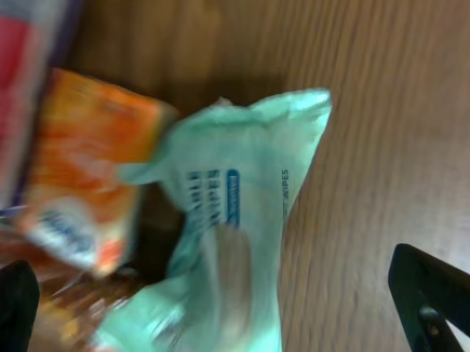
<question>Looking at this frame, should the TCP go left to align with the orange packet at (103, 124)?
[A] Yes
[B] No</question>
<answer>[A]</answer>
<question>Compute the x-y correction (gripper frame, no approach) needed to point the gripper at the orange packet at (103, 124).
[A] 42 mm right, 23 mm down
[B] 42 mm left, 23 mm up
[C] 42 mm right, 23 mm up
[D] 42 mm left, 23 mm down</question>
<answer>[B]</answer>
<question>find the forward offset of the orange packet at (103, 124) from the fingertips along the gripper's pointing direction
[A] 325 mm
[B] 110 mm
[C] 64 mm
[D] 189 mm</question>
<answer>[C]</answer>
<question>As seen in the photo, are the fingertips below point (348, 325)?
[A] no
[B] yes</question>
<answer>[A]</answer>
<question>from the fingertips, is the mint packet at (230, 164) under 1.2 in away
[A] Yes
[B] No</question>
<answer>[B]</answer>
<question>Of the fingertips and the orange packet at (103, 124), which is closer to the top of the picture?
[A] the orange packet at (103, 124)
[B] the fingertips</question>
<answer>[A]</answer>
